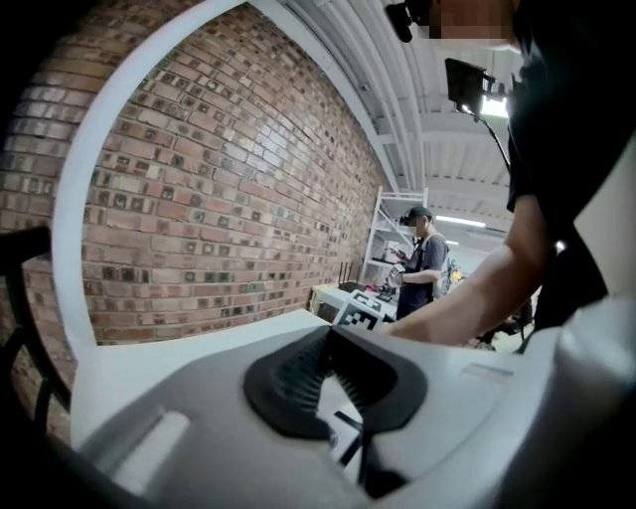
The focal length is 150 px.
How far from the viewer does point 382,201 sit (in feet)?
5.939

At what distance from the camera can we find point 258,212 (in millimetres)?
688

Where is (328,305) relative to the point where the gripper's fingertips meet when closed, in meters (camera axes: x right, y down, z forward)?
(0.058, 0.408, 1.127)

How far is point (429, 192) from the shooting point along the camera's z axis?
239.0 cm

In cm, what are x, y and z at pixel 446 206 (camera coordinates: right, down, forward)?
(303.0, -110.0, 289.9)

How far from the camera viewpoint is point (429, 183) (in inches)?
91.04

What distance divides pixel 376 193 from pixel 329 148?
1094 millimetres

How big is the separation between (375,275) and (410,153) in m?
1.868

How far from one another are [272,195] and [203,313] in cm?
66.2

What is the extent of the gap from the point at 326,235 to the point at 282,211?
447 mm

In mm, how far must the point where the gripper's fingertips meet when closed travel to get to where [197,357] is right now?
402

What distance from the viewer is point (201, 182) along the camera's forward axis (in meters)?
0.458

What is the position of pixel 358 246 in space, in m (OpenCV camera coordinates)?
(0.424, -0.066, 1.664)

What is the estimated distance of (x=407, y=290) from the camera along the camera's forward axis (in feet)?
3.154

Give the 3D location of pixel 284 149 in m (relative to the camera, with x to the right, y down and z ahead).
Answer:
(-0.197, -0.559, 0.713)

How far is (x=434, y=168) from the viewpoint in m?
2.030

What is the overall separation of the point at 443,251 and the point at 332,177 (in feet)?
3.111

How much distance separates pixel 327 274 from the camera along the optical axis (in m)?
1.277

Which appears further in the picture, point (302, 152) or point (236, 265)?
point (302, 152)

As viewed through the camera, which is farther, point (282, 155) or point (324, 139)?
point (324, 139)

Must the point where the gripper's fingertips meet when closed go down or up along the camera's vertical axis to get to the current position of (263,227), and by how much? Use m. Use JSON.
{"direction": "up", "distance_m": 0.179}

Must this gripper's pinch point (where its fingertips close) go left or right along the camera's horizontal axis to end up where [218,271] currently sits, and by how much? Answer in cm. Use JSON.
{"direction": "left", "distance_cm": 46.1}

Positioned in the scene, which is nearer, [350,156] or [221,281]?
[221,281]

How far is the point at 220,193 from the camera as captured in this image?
0.527 m

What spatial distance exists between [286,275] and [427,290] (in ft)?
3.107

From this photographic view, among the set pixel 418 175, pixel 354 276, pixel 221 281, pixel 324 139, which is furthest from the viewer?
pixel 418 175

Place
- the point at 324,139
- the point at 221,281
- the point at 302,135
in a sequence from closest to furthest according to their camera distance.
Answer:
1. the point at 221,281
2. the point at 302,135
3. the point at 324,139
